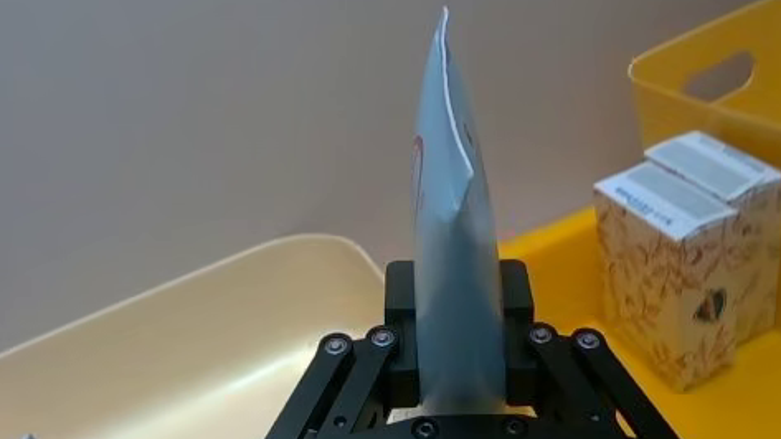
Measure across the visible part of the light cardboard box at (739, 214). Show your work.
True size ≈ 9.1 cm
Edge pixels: (699, 133), (777, 291)
Size in pixels = √((777 − 699)² + (291 − 133)²) = 176 px
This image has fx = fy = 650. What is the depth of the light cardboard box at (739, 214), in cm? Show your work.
Distance from the camera = focal length × true size ÷ size in pixels = 650 × 9.1 ÷ 176 = 33.6 cm
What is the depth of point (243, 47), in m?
0.35
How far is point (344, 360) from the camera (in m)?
0.16
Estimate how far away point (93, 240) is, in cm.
34.8
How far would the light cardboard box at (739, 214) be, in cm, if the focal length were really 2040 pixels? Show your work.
Distance from the camera = focal length × true size ÷ size in pixels = 2040 × 9.1 ÷ 176 = 105.5 cm
